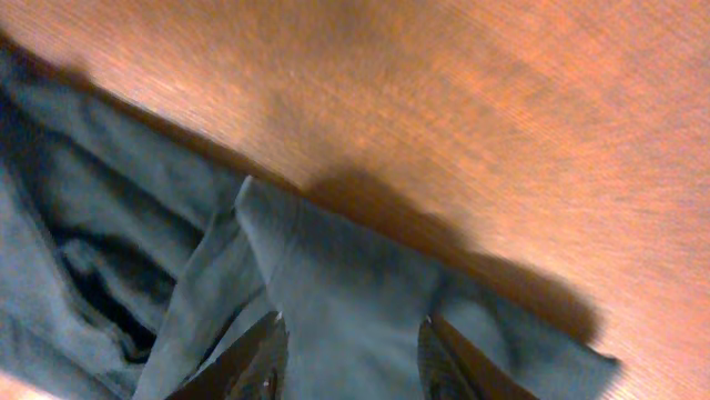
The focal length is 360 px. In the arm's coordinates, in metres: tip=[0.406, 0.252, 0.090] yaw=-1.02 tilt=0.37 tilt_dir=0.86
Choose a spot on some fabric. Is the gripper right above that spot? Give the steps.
Fabric: pixel (159, 248)
Where the gripper would land: (373, 253)
Error right in the image ~ -0.120 m
Error up in the image ~ -0.001 m
Image right, in the arm's axes = (cos(yaw), sin(yaw)) = (cos(-1.02), sin(-1.02)) = (0.523, -0.852)
Image up, in the arm's axes = (-sin(yaw), cos(yaw)) = (0.852, 0.523)
Move = error right * image right + error up * image up = -0.120 * (0.523, -0.852) + (-0.001) * (0.852, 0.523) = (-0.064, 0.102) m
New position = tip + move = (0.406, 0.252) + (-0.064, 0.102) = (0.342, 0.354) m
Distance to move = sqrt((-0.064)**2 + 0.102**2) = 0.120 m
Lined up (within 0.02 m)? 0.120 >= 0.02, so no
